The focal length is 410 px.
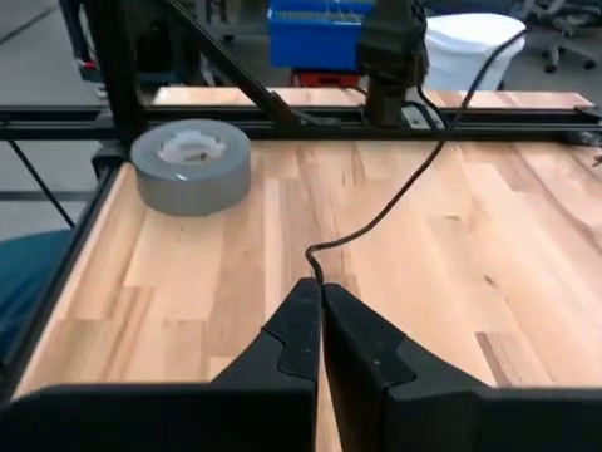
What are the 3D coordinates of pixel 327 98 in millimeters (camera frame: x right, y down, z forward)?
(44, -211, 677)

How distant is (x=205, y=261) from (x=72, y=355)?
13.8cm

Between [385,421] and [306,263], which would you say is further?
[306,263]

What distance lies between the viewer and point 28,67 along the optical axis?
100.54 inches

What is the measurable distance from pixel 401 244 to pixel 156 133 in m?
0.312

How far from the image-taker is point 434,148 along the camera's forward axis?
57.9cm

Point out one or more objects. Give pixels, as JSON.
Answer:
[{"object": "thin dark wire", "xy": [386, 210]}]

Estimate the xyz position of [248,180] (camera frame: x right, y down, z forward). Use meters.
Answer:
(-0.061, -0.054, 0.475)

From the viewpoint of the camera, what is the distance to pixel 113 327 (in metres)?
0.331

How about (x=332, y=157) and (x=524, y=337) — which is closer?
(x=524, y=337)

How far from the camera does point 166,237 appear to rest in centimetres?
41.5

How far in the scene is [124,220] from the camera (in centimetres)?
43.2

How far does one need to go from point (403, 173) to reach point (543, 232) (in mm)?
170

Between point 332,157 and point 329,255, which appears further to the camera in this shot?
point 332,157

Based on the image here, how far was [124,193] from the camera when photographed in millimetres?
466

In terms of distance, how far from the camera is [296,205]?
1.539 feet

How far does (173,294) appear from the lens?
361mm

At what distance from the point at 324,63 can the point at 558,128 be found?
144.2 cm
